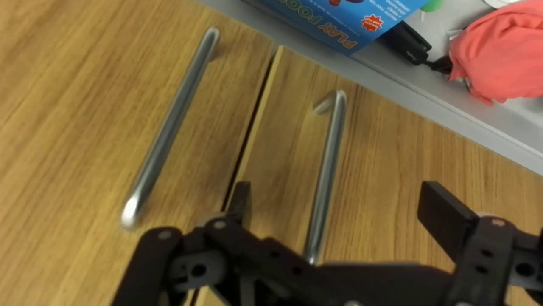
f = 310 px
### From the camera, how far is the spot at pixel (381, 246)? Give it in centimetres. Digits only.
19.4

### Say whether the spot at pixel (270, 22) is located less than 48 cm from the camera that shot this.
no

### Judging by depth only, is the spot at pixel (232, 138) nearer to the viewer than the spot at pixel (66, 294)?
no

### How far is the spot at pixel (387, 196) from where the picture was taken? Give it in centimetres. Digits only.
20.6

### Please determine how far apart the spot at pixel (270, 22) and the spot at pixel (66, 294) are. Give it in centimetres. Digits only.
65.2

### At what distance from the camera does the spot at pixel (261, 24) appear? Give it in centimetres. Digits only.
66.9

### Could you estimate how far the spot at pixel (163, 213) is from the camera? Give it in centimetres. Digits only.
15.2

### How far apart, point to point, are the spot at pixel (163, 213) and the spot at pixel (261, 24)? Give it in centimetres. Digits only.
60.2

